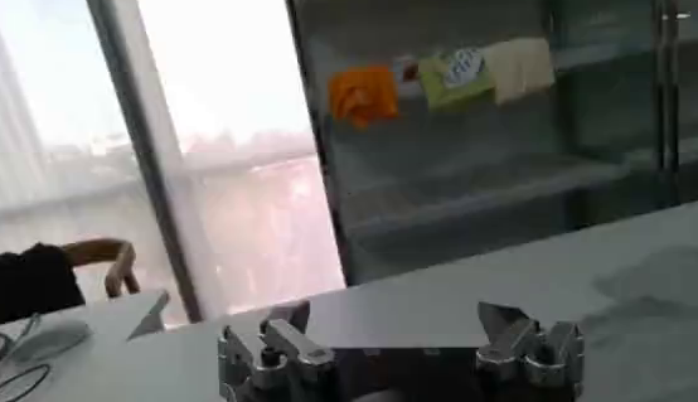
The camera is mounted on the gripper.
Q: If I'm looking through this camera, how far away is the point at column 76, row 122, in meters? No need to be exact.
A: Around 1.7 metres
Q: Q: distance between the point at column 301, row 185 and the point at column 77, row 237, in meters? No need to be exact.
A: Around 1.0 metres
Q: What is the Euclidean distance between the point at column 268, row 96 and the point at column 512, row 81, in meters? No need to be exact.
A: Around 0.9 metres
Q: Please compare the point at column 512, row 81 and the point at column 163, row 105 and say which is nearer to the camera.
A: The point at column 512, row 81
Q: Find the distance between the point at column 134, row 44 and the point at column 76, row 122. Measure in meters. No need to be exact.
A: Around 0.4 metres
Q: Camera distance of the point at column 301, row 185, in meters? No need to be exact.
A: Around 1.8 metres
